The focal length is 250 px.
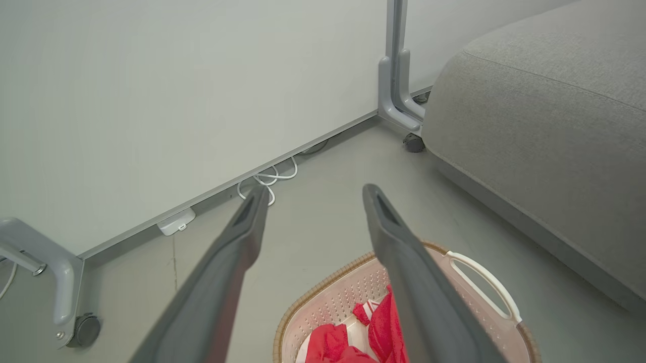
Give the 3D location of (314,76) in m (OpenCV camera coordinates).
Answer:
(-0.023, -0.249, 0.630)

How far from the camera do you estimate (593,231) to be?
336 millimetres

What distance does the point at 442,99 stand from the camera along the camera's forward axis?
1.646 feet

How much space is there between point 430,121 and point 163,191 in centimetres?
65.0

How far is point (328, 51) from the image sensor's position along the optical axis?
61.2 centimetres

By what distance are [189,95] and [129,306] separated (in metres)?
0.492

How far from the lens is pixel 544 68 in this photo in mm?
353

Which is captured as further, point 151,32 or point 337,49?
point 337,49

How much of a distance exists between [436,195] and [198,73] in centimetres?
61.6

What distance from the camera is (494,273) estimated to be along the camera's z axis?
1.569 feet

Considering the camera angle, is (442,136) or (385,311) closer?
(385,311)

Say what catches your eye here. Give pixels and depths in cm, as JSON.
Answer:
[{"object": "basket", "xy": [342, 294], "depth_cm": 39.9}]

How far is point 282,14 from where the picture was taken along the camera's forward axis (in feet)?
1.676

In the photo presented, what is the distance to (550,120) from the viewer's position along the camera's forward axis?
1.117 ft

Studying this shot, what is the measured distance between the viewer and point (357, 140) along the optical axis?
2.753ft

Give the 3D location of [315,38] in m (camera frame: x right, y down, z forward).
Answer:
(-0.019, -0.318, 0.574)

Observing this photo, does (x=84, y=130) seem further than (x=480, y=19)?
No

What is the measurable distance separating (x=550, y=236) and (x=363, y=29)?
0.600 metres
